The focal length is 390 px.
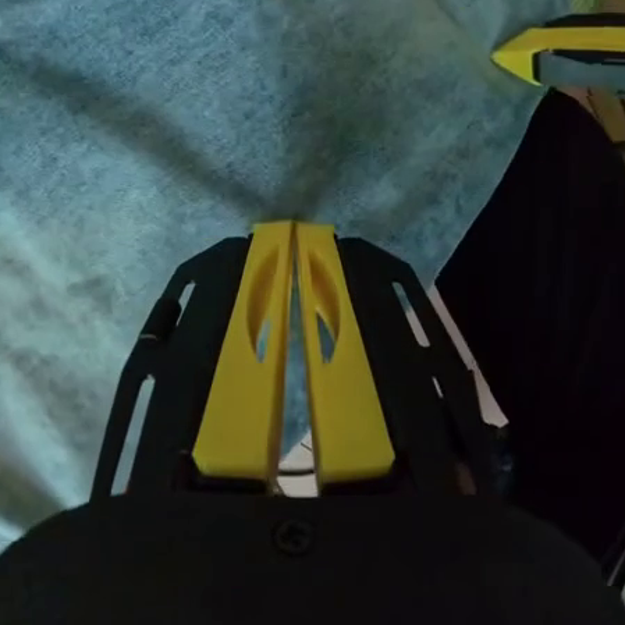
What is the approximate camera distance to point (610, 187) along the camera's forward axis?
0.342 metres

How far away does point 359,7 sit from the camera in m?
0.210

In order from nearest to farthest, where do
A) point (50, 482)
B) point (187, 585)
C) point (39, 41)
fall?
point (187, 585)
point (39, 41)
point (50, 482)

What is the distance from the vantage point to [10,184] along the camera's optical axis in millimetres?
179

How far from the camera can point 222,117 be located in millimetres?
201

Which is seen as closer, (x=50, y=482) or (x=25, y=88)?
(x=25, y=88)

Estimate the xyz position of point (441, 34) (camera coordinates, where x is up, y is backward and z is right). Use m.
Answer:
(0.204, -0.237, 0.101)

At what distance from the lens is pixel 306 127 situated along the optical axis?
22.1cm

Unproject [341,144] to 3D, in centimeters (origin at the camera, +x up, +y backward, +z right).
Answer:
(10.6, -23.3, 1.9)

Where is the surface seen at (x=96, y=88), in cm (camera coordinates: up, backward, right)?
(12.4, -17.9, -12.5)

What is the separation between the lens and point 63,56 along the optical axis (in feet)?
0.554

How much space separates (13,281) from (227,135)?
0.522 ft

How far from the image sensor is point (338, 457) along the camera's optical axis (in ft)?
0.231

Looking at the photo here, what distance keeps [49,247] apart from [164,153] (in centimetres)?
9.0

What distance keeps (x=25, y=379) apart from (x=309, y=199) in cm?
21.7

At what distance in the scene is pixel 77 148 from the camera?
7.32 inches

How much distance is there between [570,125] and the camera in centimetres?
35.4

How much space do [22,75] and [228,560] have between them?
0.845 feet

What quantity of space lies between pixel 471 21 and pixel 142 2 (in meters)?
0.248

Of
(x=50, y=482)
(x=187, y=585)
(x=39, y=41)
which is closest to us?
(x=187, y=585)

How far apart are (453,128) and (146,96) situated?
0.210 m

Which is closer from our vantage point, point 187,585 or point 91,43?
point 187,585

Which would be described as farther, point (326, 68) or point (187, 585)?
point (326, 68)
